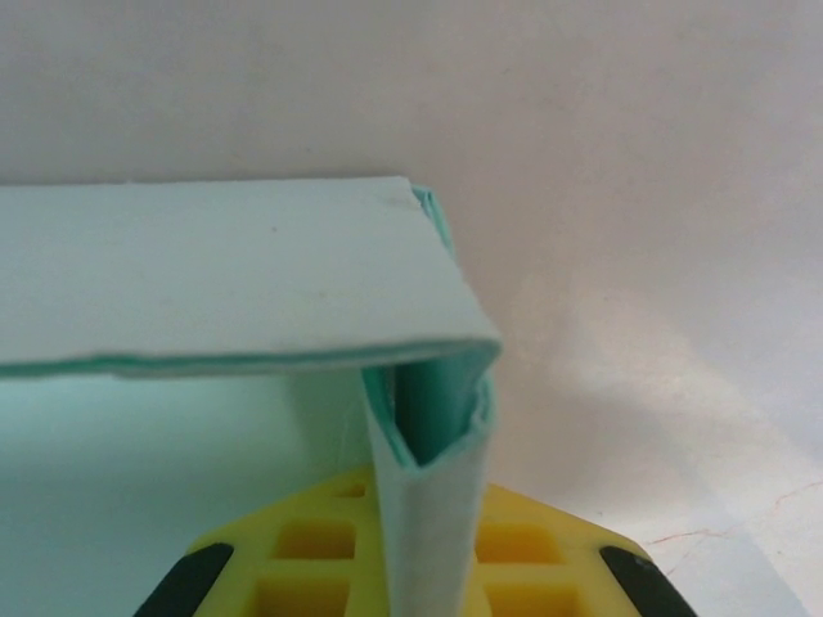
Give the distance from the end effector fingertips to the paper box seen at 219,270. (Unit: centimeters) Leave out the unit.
6
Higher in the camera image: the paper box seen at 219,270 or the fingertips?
the paper box seen at 219,270
